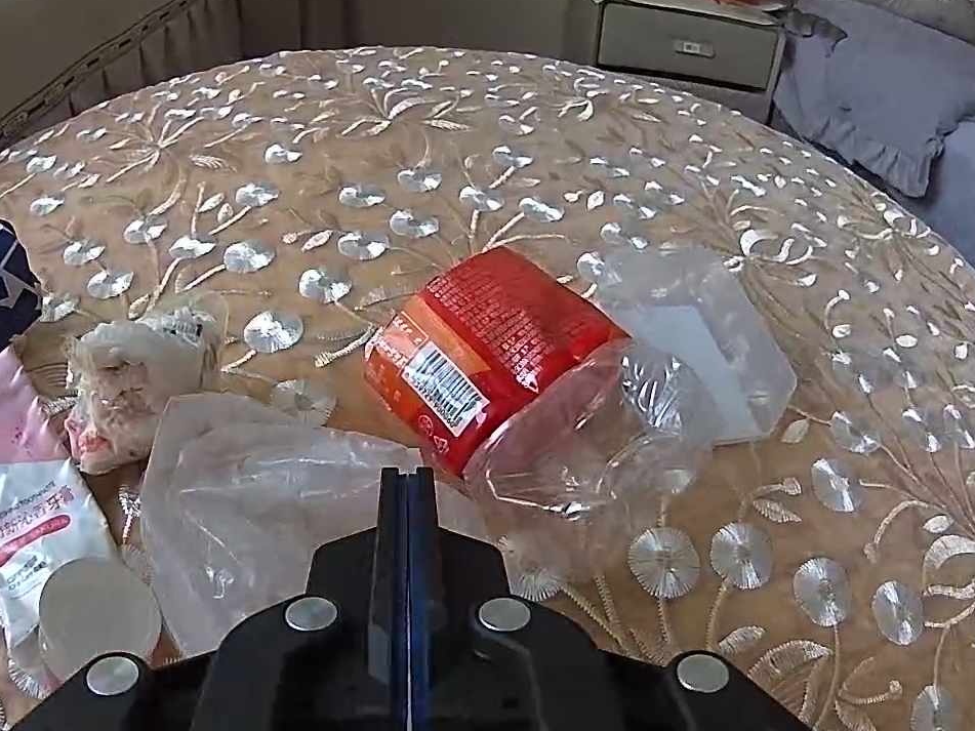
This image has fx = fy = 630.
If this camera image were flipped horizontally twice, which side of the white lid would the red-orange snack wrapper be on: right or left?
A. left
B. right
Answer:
B. right
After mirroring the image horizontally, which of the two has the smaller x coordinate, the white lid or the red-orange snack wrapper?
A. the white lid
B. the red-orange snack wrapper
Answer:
B. the red-orange snack wrapper
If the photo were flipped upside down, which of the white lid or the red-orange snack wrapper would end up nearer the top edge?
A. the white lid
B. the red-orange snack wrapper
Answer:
A. the white lid
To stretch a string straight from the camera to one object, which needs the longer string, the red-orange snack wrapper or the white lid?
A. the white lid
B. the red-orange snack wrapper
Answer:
B. the red-orange snack wrapper
